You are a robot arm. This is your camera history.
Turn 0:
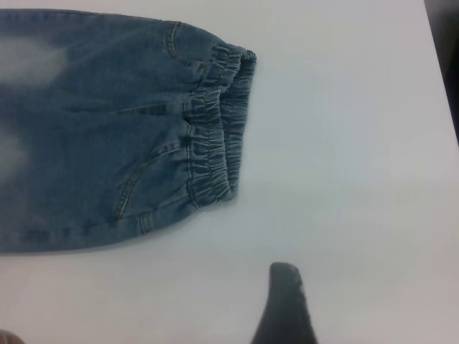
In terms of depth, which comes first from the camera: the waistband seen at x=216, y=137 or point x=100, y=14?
The waistband seen at x=216, y=137 is closer.

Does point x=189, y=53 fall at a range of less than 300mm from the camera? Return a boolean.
false

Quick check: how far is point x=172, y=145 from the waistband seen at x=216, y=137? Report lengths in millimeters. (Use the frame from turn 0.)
Around 50mm.

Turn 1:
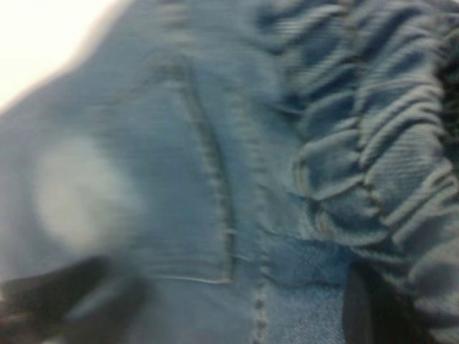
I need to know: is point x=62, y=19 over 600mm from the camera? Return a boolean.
false

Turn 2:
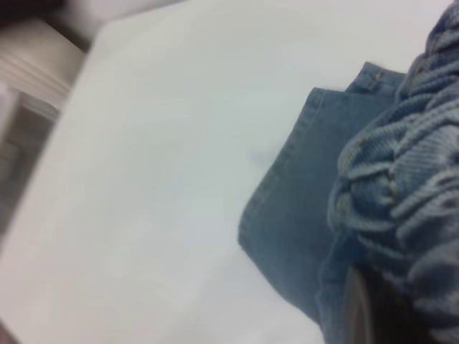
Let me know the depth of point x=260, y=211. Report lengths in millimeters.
I'd say 419mm.

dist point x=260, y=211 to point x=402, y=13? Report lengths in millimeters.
It comes to 222mm.

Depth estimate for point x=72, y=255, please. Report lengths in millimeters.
I'd say 626mm.

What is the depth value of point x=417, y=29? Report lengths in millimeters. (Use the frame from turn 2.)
380mm, roughly.

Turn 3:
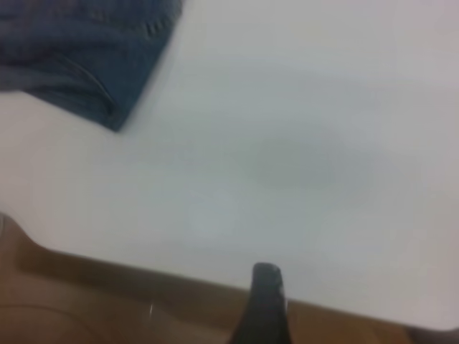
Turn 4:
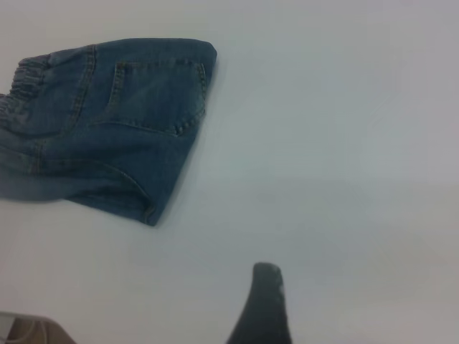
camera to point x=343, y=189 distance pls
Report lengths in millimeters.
I'd say 451mm.

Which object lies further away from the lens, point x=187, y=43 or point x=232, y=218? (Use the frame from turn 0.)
It's point x=187, y=43.

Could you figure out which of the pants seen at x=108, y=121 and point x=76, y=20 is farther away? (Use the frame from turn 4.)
That's point x=76, y=20.

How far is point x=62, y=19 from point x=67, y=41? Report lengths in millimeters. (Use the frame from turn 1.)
Around 14mm, point to point.

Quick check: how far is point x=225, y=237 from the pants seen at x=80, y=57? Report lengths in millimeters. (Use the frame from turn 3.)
Around 250mm.

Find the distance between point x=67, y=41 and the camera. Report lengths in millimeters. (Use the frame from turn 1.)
That's 292mm.

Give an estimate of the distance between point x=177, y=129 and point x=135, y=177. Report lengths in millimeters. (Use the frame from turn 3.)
I'd say 65mm.

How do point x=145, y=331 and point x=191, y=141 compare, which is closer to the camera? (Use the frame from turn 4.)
The nearer one is point x=145, y=331.

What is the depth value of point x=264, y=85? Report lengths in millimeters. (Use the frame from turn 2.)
It's roughly 484mm from the lens.

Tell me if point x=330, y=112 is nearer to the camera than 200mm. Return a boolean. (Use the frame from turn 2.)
false

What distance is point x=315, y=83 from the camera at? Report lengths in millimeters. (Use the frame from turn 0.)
Its depth is about 536mm.

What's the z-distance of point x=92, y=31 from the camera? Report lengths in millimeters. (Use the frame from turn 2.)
Roughly 902mm from the viewpoint.

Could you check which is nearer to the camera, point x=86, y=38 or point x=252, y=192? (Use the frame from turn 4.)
Point x=252, y=192 sits closer.

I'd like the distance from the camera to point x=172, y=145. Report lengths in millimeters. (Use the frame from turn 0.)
Maybe 485mm.

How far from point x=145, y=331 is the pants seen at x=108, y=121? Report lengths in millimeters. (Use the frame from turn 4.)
Approximately 257mm.

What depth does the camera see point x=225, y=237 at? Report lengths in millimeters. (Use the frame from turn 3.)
Around 408mm.

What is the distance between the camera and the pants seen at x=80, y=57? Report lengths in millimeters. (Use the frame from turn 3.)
About 472mm.

